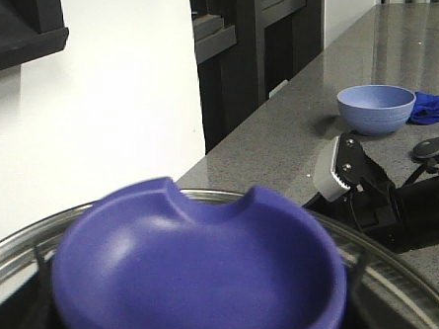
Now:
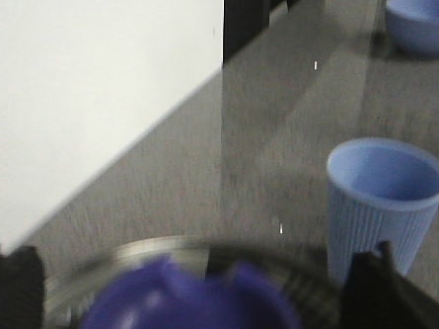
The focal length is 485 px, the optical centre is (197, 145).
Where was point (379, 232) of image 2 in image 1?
hidden
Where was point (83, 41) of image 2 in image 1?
[81, 155]
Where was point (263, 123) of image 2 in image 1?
hidden
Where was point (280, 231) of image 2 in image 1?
hidden
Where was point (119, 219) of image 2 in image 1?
hidden
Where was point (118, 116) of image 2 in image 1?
hidden
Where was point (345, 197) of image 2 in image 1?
hidden
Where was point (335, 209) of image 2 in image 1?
hidden
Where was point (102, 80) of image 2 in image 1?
[97, 181]
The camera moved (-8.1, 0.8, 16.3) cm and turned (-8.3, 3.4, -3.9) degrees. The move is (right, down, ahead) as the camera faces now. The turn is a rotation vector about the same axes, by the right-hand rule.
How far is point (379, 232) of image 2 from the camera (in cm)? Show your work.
Match in image 1: hidden, so can't triangulate
Estimated depth ~ 34.3 cm
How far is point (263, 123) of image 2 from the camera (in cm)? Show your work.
Match in image 1: hidden, so can't triangulate
Estimated depth ~ 63.9 cm
